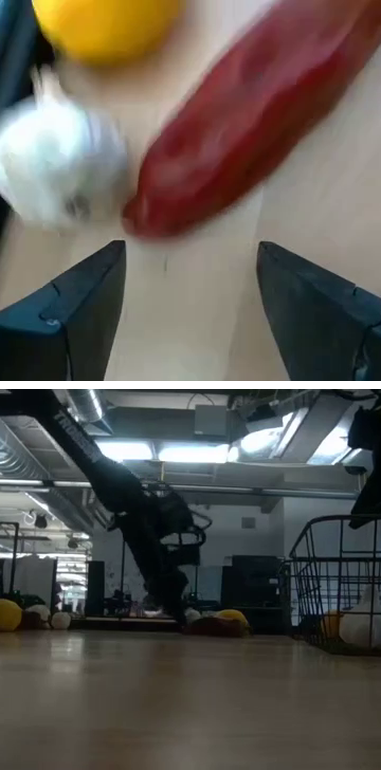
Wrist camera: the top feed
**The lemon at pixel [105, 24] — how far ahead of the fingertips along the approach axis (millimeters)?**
32

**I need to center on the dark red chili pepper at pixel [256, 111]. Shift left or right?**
right

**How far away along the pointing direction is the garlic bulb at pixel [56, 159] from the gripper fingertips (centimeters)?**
0.8

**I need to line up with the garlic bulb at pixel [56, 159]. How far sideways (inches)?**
left by 1.7

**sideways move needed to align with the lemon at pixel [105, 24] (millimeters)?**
left by 30

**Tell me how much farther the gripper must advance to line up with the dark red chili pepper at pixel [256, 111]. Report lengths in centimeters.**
1.0

